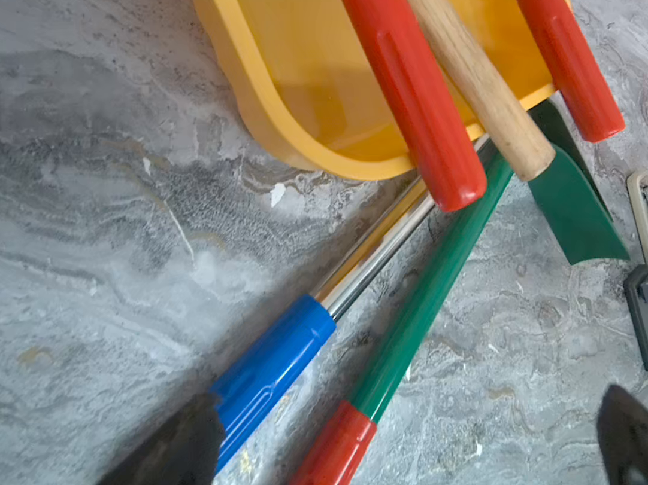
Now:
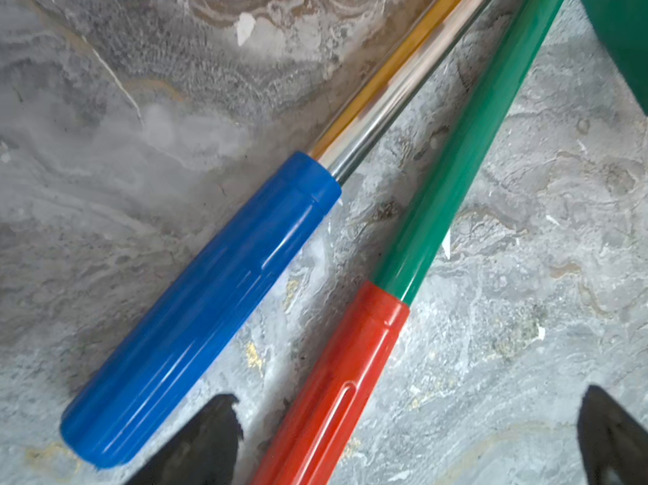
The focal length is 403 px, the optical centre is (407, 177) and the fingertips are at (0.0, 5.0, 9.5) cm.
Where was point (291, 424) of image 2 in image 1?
out of view
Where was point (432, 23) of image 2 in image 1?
[414, 197]
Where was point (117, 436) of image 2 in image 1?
out of view
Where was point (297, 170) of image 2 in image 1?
[305, 310]
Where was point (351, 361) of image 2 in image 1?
[328, 470]
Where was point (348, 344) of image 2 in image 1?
[326, 455]
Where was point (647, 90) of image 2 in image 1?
[570, 248]
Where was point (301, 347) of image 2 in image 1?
[284, 455]
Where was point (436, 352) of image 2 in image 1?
[391, 464]
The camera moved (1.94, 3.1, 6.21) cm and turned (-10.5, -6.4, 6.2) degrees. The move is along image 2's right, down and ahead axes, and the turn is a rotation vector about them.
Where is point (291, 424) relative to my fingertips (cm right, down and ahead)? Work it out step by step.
Same point in image 1: out of view, so can't triangulate
Estimated depth ~ 15.5 cm
Right of the camera ~ -4.4 cm
Down from the camera ~ 8.9 cm
From the fingertips = (right, down, depth) - fingertips = (-4.4, 8.9, 15.5) - (0.0, 5.0, 9.5) = (-4.4, 3.9, 6.0) cm
If I closed now, would that point be between the fingertips? no
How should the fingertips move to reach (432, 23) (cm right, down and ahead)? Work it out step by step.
Same point in image 1: (414, 197)
Lens distortion: small, but non-square pixels can throw off triangulation
Estimated depth ~ 18.8 cm
Right of the camera ~ 1.2 cm
Down from the camera ~ -6.7 cm
From the fingertips = (right, down, depth) - fingertips = (1.2, -6.7, 18.8) - (0.0, 5.0, 9.5) = (1.2, -11.7, 9.3) cm
If I closed now, would that point be between the fingertips? no
